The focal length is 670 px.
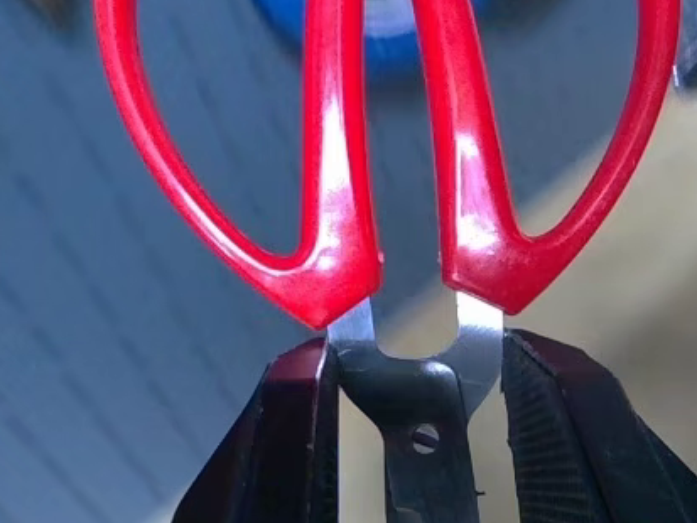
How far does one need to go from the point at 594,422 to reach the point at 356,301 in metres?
0.04

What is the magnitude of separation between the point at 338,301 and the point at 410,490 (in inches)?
1.13

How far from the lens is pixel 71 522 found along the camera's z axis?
0.28m

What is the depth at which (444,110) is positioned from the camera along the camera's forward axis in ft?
0.32

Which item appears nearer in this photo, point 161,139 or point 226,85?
point 161,139

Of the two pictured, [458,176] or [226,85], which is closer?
[458,176]

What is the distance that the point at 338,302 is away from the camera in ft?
0.30

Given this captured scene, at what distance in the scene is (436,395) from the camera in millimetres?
93

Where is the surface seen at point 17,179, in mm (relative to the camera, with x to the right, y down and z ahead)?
(-111, -27, 227)

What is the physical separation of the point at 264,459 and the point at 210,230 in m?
0.04

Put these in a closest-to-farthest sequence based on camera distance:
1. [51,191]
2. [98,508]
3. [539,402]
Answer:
1. [539,402]
2. [51,191]
3. [98,508]

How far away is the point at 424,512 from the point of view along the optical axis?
9.3 cm

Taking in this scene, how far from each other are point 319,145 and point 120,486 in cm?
24.0

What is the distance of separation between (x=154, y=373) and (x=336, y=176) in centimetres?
21.1

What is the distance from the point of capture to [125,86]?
96 mm

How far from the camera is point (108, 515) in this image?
0.28 meters

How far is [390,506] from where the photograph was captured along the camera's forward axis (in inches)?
3.73

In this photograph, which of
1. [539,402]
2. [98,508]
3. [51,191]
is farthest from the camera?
[98,508]

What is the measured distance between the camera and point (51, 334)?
0.25 m

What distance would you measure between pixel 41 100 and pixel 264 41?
8.8 cm

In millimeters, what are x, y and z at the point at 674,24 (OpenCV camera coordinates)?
(47, -34, 96)

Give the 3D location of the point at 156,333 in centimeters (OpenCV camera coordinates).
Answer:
(-7.9, 3.0, 27.5)
